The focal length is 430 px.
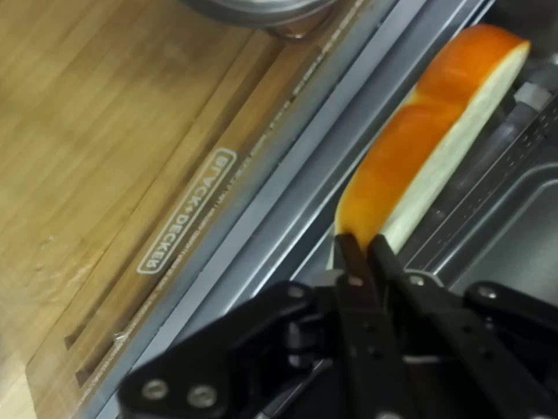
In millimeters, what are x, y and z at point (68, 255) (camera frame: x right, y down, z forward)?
(-113, 25, 232)

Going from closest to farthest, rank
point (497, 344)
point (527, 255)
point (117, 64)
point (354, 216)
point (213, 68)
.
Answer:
point (497, 344) → point (354, 216) → point (117, 64) → point (213, 68) → point (527, 255)

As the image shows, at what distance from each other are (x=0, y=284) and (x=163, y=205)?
0.089 metres

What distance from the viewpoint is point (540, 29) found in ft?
0.570

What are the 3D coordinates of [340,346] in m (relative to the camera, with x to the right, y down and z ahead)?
(0.014, 0.031, 0.097)

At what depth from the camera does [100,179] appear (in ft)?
0.700

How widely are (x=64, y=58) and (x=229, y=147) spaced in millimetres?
86

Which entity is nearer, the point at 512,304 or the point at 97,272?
the point at 512,304

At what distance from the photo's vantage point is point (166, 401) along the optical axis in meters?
0.082

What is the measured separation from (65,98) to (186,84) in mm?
53

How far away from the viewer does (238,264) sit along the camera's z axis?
0.658 feet

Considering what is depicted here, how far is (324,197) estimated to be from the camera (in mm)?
192

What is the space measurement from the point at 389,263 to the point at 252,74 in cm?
12.5

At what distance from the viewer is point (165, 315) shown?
8.36 inches

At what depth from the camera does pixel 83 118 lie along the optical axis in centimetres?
18.9

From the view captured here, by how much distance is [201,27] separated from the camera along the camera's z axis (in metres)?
0.191

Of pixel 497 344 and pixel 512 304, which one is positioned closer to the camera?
pixel 497 344

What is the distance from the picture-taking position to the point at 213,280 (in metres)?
0.205

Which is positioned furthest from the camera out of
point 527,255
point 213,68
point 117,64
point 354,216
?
point 527,255

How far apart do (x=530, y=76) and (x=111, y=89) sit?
8.46 inches

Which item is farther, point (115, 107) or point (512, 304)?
point (115, 107)

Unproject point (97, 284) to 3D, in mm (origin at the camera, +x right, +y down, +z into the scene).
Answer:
(-107, 44, 255)

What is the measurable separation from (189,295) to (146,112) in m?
0.090
